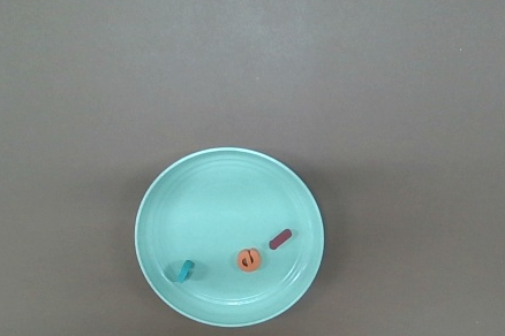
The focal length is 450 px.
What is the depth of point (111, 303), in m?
0.52
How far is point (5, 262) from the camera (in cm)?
50.1
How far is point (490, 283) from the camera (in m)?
0.51
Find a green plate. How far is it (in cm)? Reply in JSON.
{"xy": [219, 203], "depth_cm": 47.7}
